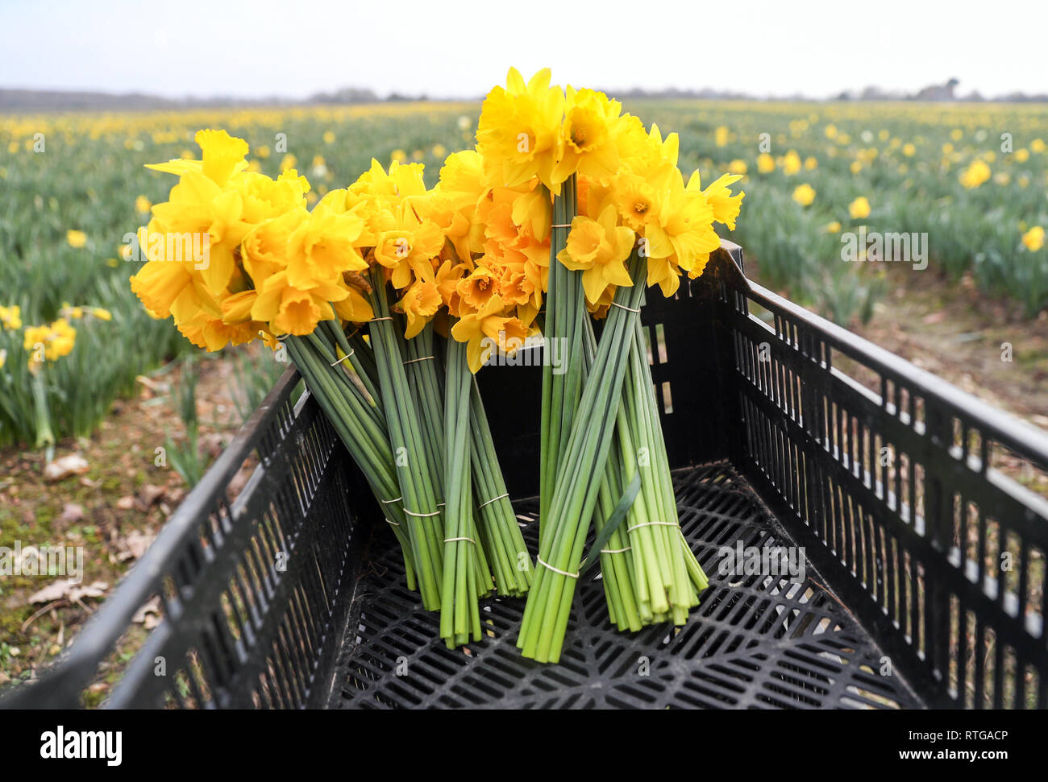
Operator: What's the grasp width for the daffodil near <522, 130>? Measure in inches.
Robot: 3 in
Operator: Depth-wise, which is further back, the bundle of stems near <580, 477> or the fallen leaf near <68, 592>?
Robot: the fallen leaf
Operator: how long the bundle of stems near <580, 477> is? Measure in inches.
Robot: 11 in
